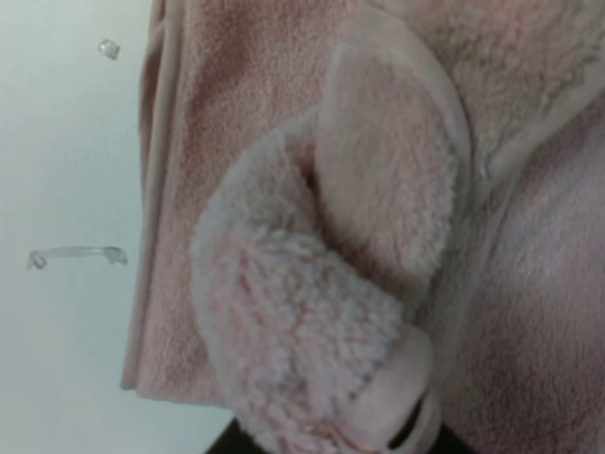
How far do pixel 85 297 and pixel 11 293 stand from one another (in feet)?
0.10

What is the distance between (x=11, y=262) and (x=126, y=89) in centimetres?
8.4

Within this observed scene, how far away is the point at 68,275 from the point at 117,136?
0.06m

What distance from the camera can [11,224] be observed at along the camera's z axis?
0.751ft

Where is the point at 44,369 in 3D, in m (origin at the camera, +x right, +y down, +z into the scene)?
(-0.109, 0.059, 0.244)

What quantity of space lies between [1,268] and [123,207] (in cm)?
5.7

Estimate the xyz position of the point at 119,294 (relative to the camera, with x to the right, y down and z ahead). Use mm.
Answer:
(-75, 27, 234)

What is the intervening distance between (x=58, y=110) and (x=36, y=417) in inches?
5.18

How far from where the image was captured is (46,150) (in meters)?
0.22

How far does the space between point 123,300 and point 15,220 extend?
0.170 feet

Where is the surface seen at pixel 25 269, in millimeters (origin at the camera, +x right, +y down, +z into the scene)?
(-112, 16, 233)

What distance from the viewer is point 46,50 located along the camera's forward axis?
0.21 m

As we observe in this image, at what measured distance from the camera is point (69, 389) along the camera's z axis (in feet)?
0.81

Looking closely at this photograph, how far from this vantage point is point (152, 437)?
25.0cm

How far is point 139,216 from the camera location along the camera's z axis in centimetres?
22.7

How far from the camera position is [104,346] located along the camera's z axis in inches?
9.46

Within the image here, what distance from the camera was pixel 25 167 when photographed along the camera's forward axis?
0.733 ft

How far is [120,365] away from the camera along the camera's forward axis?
0.24 meters
